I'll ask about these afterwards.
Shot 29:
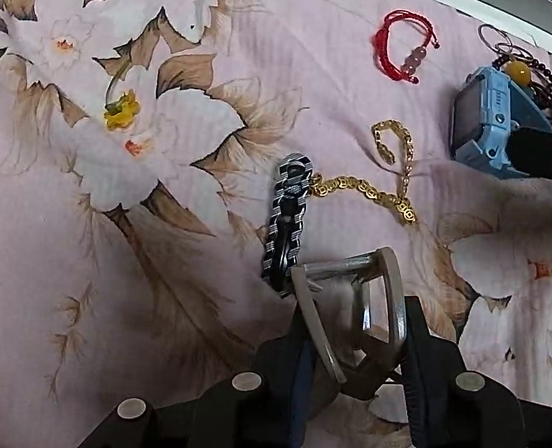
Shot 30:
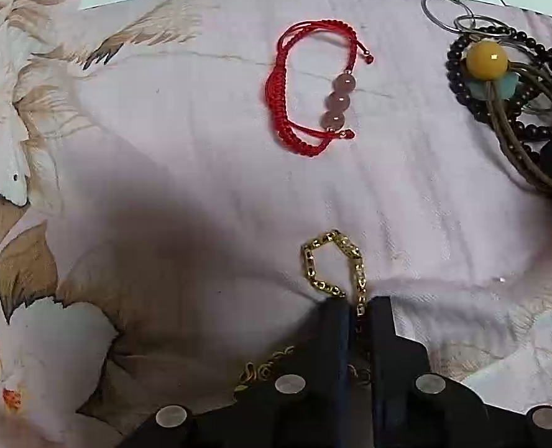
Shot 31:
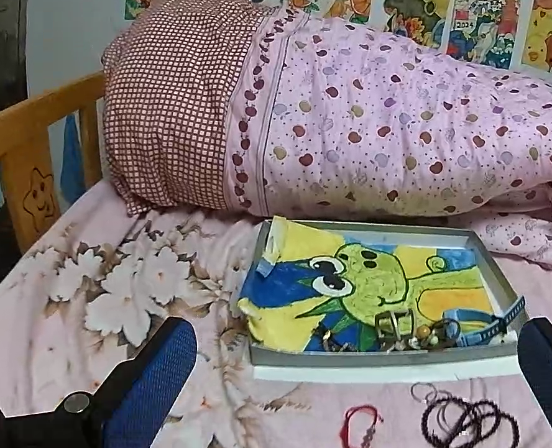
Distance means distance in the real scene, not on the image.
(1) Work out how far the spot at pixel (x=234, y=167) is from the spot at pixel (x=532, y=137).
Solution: 45.2 centimetres
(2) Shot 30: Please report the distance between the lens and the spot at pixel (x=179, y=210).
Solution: 11.6 centimetres
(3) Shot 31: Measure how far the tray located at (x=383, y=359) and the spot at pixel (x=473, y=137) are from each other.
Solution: 34.3 centimetres
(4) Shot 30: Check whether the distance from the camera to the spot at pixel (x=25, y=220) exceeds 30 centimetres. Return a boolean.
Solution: False
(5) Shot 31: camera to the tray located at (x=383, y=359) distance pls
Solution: 38.3 centimetres
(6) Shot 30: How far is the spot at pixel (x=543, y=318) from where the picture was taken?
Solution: 10.8 centimetres
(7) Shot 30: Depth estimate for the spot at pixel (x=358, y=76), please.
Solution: 13.7 centimetres
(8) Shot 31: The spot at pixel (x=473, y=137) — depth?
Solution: 49.2 centimetres
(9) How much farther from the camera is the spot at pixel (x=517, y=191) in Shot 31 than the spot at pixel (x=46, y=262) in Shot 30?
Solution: 40.7 centimetres
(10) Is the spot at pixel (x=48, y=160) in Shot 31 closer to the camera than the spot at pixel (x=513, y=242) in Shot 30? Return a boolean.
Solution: False
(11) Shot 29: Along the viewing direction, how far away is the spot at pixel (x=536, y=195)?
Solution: 17.6 centimetres
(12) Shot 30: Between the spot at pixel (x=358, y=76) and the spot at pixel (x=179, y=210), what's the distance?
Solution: 8.3 centimetres
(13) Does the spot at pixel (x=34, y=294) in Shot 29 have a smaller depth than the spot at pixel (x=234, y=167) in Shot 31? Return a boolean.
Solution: True
